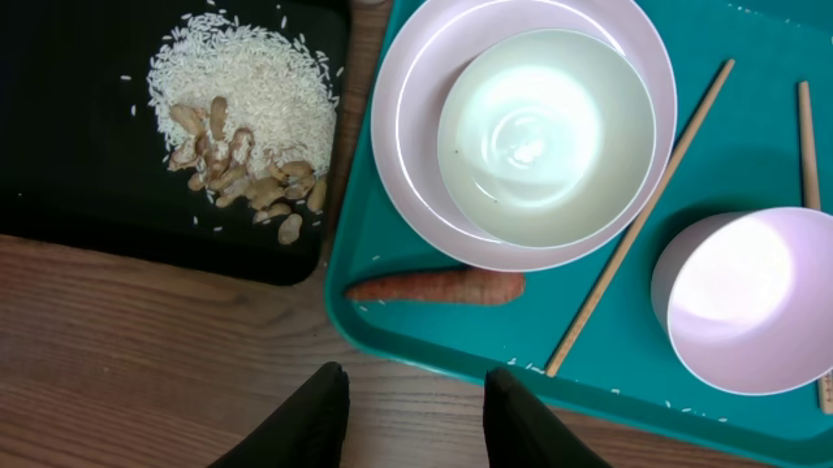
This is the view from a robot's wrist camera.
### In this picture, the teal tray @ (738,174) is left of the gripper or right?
Right

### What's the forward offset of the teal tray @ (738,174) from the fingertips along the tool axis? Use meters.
0.200 m

